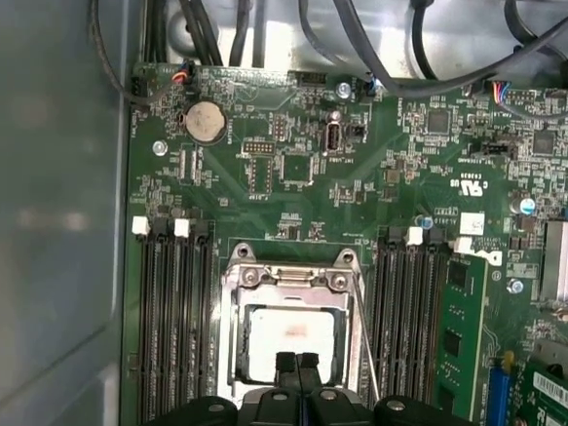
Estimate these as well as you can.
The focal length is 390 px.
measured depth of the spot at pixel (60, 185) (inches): 5.6
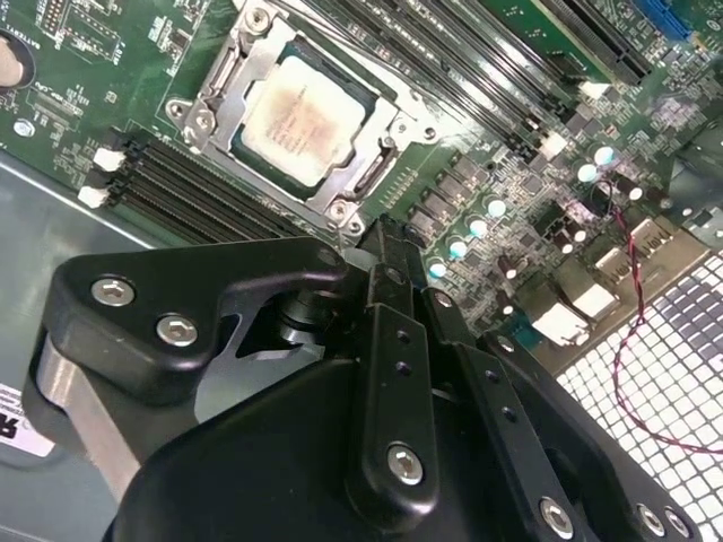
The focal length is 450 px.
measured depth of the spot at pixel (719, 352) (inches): 6.3
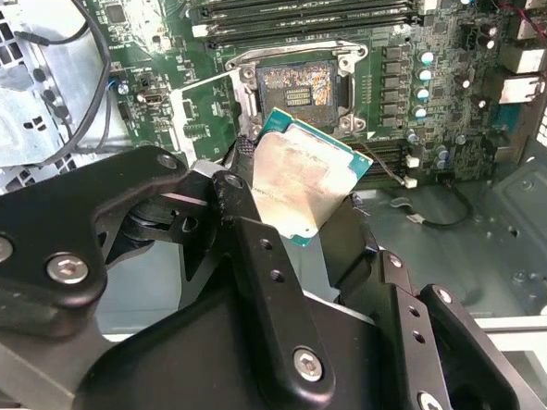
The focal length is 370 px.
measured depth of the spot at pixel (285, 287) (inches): 3.0
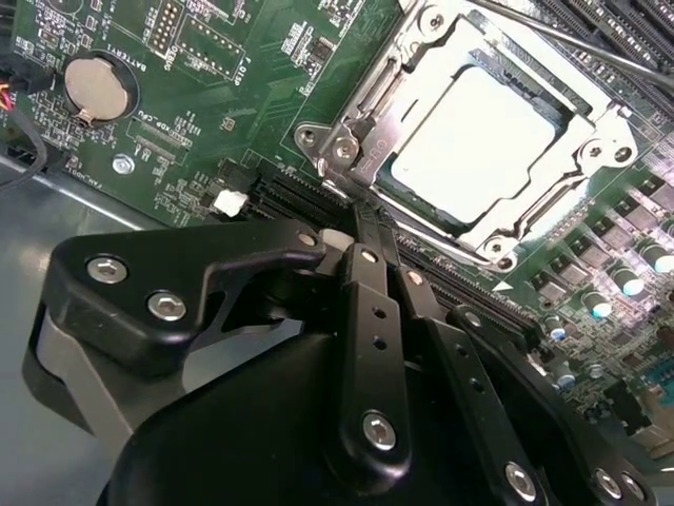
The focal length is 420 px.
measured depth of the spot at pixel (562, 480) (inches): 3.2
